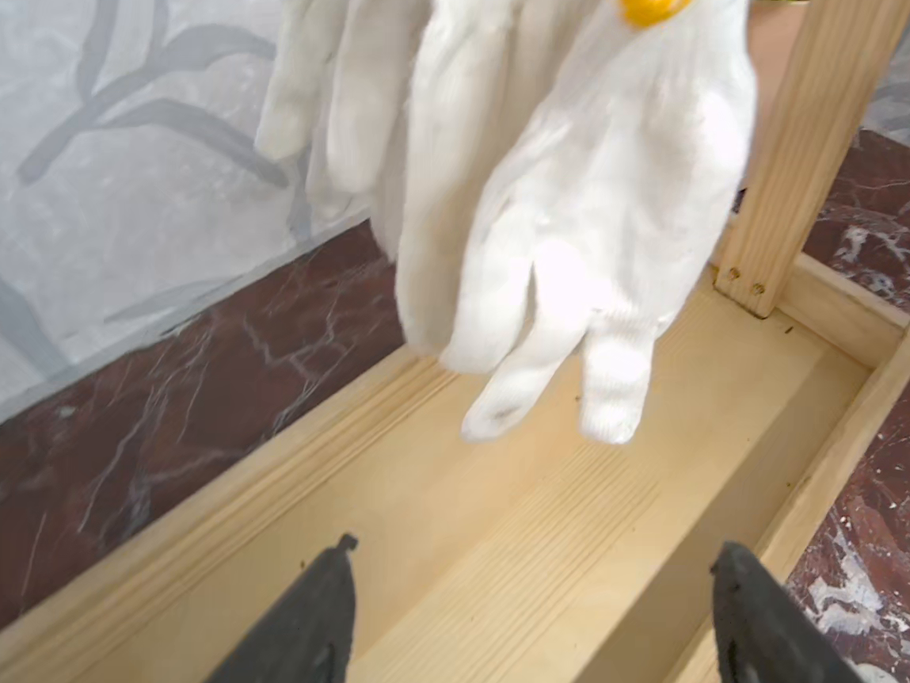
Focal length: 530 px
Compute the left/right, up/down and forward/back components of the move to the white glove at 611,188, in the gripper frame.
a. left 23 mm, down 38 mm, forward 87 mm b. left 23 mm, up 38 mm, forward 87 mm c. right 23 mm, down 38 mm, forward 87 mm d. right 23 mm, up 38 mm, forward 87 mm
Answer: d
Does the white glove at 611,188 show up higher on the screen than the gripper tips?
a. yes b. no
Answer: a
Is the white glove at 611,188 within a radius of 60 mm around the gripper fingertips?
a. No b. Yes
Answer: a
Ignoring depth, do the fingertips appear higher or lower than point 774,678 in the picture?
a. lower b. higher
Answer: b
